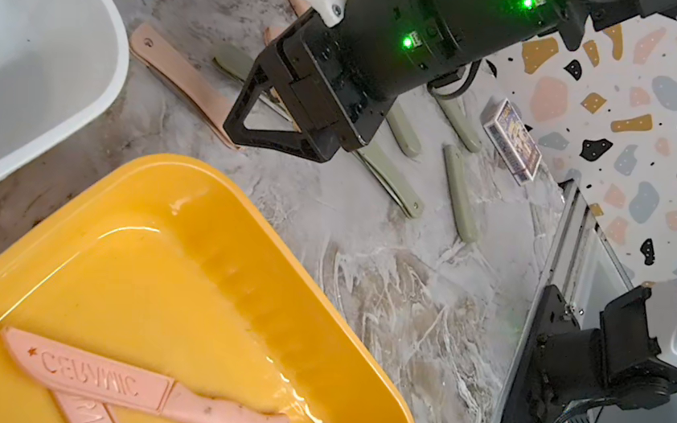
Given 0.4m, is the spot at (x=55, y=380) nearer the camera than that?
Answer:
Yes.
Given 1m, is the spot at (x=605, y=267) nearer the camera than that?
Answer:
Yes.
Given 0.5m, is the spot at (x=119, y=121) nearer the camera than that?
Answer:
Yes.
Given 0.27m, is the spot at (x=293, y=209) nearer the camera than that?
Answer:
No.
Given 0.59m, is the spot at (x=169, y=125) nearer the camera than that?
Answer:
Yes.
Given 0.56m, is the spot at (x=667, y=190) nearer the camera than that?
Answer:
No.
